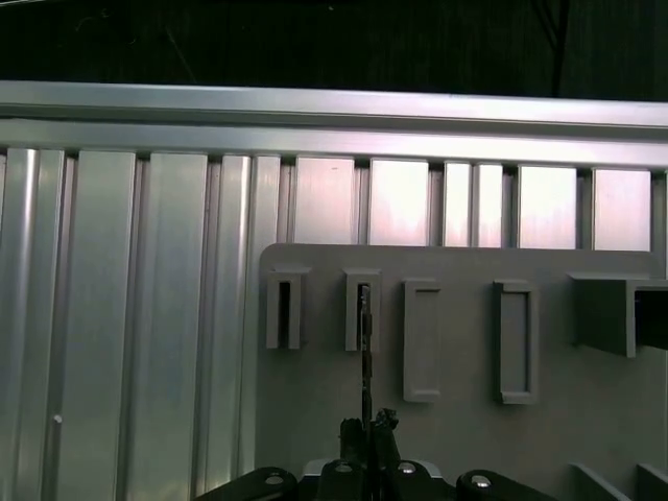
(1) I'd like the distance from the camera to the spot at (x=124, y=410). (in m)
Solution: The depth is 0.215 m.
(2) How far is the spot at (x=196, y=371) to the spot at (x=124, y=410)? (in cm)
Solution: Approximately 4.4 cm.
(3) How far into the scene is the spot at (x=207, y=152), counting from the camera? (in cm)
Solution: Roughly 22.1 cm.
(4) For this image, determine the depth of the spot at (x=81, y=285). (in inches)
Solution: 8.5 in, roughly.
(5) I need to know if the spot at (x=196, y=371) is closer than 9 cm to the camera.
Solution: No
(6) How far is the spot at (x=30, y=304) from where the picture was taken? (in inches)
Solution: The spot at (x=30, y=304) sits about 8.5 in away.
